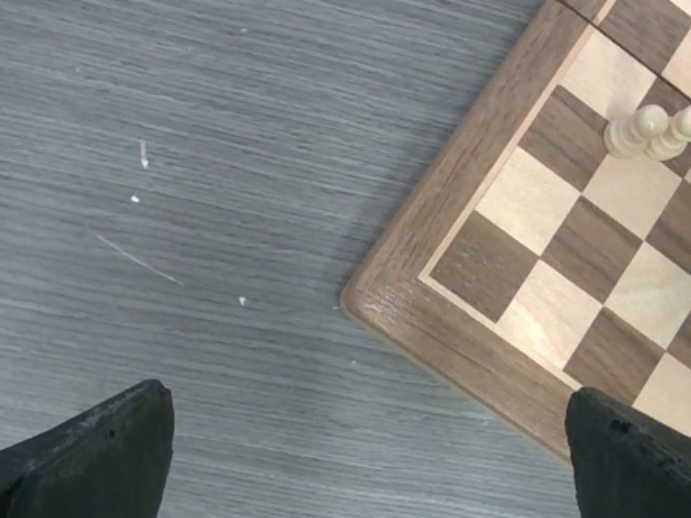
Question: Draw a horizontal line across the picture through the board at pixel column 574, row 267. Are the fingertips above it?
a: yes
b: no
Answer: b

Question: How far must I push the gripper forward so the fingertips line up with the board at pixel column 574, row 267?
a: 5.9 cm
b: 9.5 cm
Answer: b

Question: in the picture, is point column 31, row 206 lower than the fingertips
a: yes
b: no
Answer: b

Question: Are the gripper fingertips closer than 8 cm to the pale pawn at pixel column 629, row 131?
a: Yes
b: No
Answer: b

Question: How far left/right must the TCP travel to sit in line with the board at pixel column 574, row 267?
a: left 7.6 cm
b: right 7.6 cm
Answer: b

